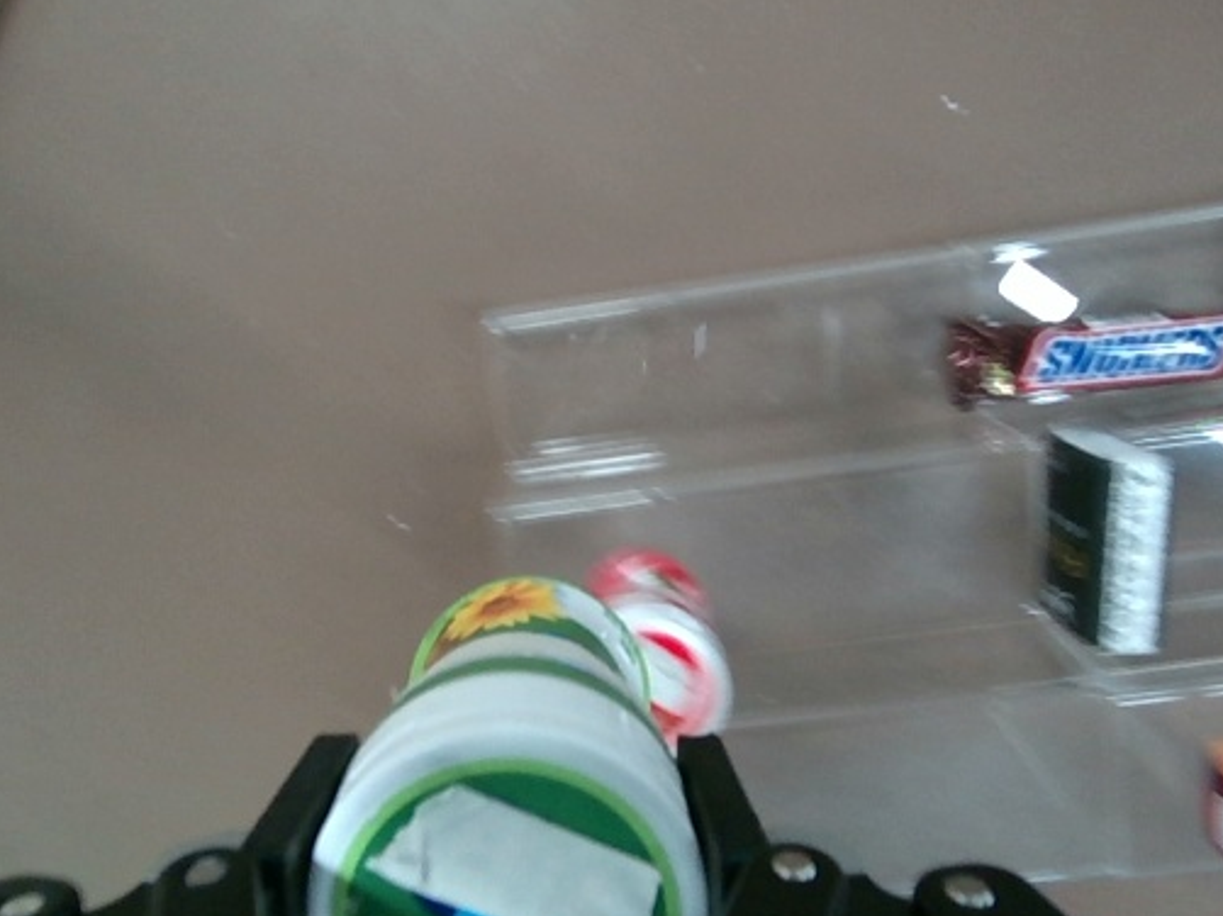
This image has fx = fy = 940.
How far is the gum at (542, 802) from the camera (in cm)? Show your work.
Real size ≈ 4.7 cm
Endpoints: (332, 802), (688, 802)
Apparent size = 688 - 332 = 356 px
Distance = focal length * real size / apparent size = 940 * 4.7 / 356 = 12.4 cm
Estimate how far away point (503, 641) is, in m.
0.159
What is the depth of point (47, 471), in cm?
51.0
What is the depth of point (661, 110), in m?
0.458
